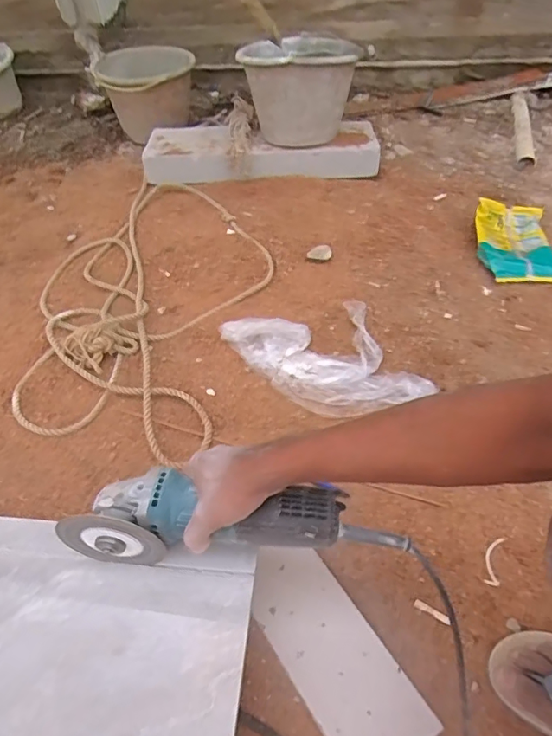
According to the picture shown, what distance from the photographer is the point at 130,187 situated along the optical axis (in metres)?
1.35

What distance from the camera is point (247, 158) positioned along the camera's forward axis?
1.26 m

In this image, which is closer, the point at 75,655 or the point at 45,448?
the point at 75,655

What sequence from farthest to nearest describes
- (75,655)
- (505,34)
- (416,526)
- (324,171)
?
1. (505,34)
2. (324,171)
3. (416,526)
4. (75,655)

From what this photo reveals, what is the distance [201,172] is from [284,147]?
0.23m

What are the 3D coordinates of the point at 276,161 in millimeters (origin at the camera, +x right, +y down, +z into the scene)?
(1, -528, 1276)

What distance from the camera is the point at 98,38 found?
5.431 feet

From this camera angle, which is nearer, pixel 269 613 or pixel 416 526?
pixel 269 613

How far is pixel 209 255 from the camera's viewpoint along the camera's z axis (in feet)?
3.59

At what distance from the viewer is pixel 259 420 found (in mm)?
791

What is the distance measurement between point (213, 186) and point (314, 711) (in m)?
1.14

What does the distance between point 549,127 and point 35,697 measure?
5.816 ft

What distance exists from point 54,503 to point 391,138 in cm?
135.5

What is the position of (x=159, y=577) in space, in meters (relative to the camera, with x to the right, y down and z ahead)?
(-0.118, 0.213, 0.508)

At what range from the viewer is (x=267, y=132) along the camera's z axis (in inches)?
51.58

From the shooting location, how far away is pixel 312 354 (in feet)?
2.92

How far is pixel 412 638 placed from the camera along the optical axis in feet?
1.88

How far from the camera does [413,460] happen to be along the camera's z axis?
40.4cm

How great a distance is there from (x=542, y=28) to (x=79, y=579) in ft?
6.88

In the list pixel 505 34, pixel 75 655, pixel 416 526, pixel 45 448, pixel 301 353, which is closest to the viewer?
pixel 75 655

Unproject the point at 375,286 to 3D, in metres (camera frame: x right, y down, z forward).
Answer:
(0.207, -0.170, 1.040)

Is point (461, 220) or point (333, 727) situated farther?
point (461, 220)

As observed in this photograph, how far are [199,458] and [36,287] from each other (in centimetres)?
77.1
